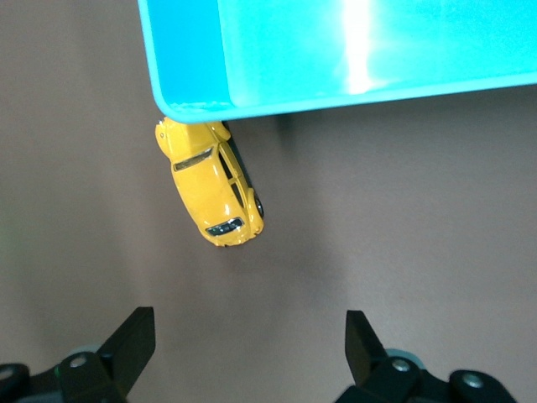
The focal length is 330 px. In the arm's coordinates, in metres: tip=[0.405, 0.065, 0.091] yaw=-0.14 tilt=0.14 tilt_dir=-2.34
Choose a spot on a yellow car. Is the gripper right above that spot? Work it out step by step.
Yellow car: pixel (219, 196)
Going straight down, the gripper lands at: (268, 259)
Gap right in the picture ≈ -0.029 m
Gap up in the picture ≈ 0.055 m
Picture right, in the arm's axes = (cos(yaw), sin(yaw)) = (cos(-0.14), sin(-0.14)) = (0.990, -0.140)
Picture up, in the arm's axes = (-sin(yaw), cos(yaw)) = (0.140, 0.990)
Move = gap right × picture right + gap up × picture up = -0.029 × (0.990, -0.140) + 0.055 × (0.140, 0.990) = (-0.021, 0.059) m
New position = tip + move = (0.405, 0.065) + (-0.021, 0.059) = (0.384, 0.124) m
Length of the move = √((-0.021)² + 0.059²) = 0.063 m
Lined up (within 0.02 m)? 0.063 ≥ 0.02, so no
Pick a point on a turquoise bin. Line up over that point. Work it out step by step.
Turquoise bin: pixel (228, 59)
Going straight down, the gripper lands at: (268, 259)
Gap right in the picture ≈ -0.024 m
Gap up in the picture ≈ 0.148 m
Picture right, in the arm's axes = (cos(yaw), sin(yaw)) = (cos(-0.14), sin(-0.14)) = (0.990, -0.140)
Picture up, in the arm's axes = (-sin(yaw), cos(yaw)) = (0.140, 0.990)
Move = gap right × picture right + gap up × picture up = -0.024 × (0.990, -0.140) + 0.148 × (0.140, 0.990) = (-0.003, 0.150) m
New position = tip + move = (0.405, 0.065) + (-0.003, 0.150) = (0.402, 0.215) m
Length of the move = √((-0.003)² + 0.150²) = 0.150 m
Lined up to begin with (within 0.02 m)? 0.150 ≥ 0.02, so no
